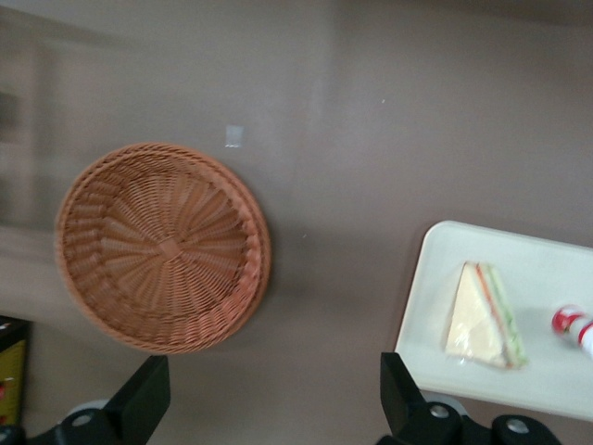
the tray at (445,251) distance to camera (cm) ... 53.6
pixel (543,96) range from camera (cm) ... 50.3
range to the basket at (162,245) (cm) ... 52.6
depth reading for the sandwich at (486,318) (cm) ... 54.2
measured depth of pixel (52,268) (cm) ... 55.1
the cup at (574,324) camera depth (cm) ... 51.6
